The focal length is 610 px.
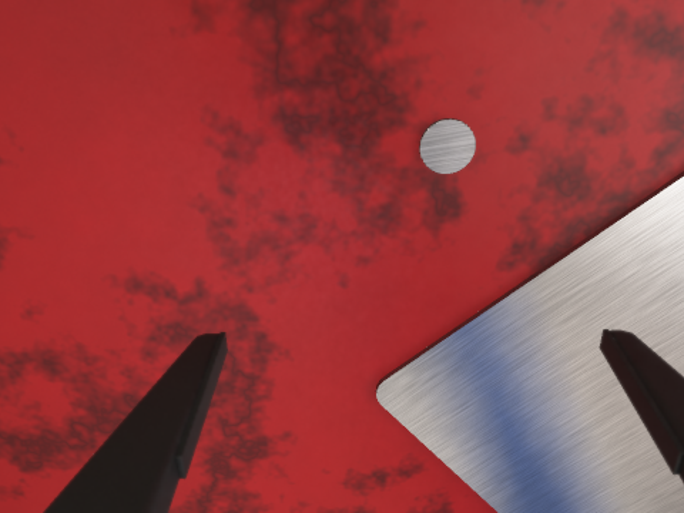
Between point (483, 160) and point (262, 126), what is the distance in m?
0.08

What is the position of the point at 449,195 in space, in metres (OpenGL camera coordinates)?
(0.042, 0.024, -0.238)

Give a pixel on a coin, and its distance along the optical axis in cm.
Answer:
(448, 146), 22.6 cm

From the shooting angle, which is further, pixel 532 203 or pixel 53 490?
pixel 53 490

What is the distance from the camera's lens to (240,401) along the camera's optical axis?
28.2 cm

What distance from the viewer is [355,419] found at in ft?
0.95

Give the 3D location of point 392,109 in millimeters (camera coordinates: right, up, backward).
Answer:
(18, 54, -221)

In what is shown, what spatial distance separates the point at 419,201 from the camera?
23.9 centimetres

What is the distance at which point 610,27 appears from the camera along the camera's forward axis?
0.690 feet

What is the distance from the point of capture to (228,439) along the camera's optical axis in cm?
29.3

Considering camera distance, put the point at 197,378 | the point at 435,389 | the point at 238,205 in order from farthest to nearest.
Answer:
the point at 435,389 > the point at 238,205 > the point at 197,378

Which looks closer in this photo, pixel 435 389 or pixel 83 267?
pixel 83 267

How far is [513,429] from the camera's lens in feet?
0.96

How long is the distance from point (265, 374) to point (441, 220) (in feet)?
0.34

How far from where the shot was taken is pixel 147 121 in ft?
0.73

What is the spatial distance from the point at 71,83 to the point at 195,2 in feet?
0.17

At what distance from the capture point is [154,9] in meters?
0.20

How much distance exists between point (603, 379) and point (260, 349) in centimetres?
15.9
